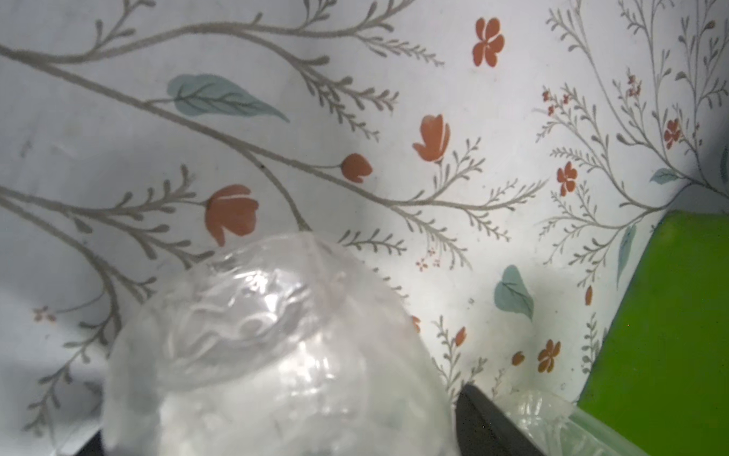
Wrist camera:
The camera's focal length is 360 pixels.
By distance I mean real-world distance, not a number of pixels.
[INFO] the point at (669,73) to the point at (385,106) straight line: 17.7 cm
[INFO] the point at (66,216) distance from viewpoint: 7.5 cm
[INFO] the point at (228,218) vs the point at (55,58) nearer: The point at (55,58)
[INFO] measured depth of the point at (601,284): 21.2 cm
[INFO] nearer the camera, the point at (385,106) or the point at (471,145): The point at (385,106)
